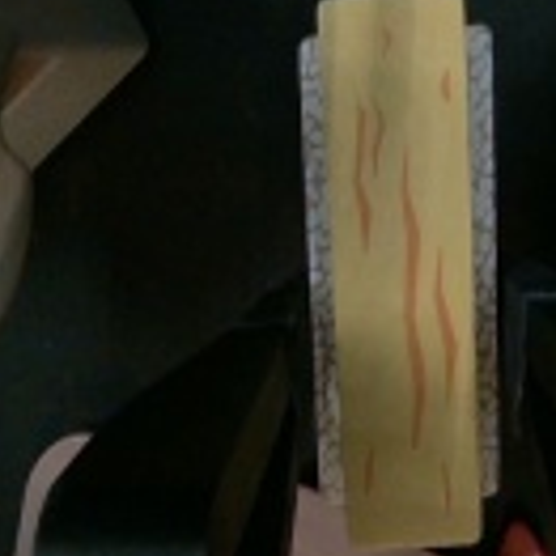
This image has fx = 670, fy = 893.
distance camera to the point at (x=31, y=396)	7.9 inches
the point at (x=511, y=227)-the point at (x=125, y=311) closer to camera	the point at (x=511, y=227)
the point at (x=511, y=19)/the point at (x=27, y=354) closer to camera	the point at (x=511, y=19)
